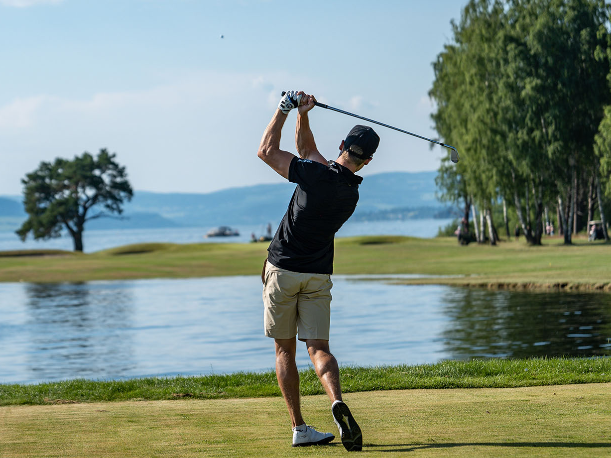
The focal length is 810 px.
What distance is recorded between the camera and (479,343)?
16.5 meters

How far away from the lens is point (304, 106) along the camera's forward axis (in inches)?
245

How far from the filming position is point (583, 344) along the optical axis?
50.9 ft

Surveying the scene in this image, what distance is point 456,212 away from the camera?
62.9 m

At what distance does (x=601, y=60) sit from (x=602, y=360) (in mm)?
40408

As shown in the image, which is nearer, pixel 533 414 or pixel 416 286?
pixel 533 414

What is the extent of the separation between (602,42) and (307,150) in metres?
45.6

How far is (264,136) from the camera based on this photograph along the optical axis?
613 centimetres

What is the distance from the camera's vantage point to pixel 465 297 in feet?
85.6

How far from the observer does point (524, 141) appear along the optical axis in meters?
46.2

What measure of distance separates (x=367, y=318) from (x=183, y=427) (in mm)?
15839

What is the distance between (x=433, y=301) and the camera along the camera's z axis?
25355mm

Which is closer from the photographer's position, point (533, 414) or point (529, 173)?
point (533, 414)

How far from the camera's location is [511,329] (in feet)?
59.8

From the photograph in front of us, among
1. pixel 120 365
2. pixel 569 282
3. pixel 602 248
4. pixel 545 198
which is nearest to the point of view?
pixel 120 365

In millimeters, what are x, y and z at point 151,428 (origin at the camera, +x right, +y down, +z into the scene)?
(-1193, 1546, 6295)

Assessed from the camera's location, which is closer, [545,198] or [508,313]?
[508,313]

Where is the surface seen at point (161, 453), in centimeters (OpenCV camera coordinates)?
(-95, 147, 535)

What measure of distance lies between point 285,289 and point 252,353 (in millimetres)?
10998

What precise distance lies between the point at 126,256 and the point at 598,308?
41.6 m

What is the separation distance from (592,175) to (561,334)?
138ft

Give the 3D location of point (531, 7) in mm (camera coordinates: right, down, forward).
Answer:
(13112, -12895, 47213)

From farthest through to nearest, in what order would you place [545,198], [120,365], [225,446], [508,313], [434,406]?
[545,198], [508,313], [120,365], [434,406], [225,446]
